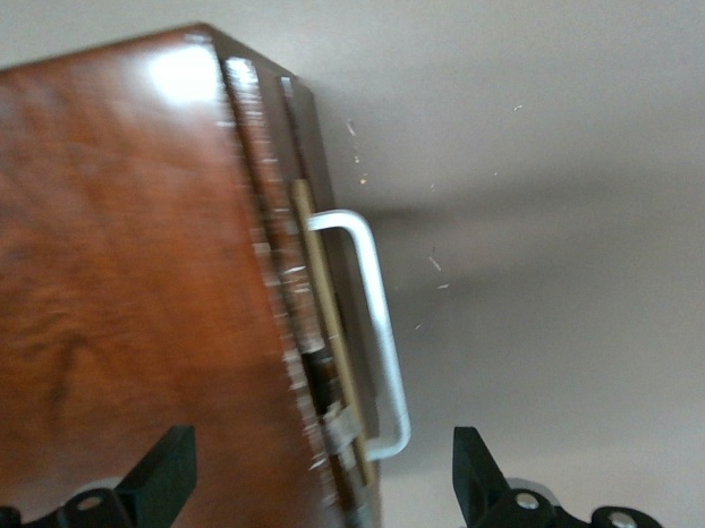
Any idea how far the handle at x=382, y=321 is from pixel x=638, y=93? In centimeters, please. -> 29 centimeters
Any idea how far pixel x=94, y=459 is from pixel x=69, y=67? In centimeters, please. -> 19 centimeters
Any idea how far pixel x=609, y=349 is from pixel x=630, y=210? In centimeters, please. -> 14 centimeters
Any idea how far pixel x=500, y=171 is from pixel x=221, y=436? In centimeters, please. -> 30 centimeters
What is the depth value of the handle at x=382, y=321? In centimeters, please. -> 26 centimeters
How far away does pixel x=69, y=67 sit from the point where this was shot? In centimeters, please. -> 17 centimeters
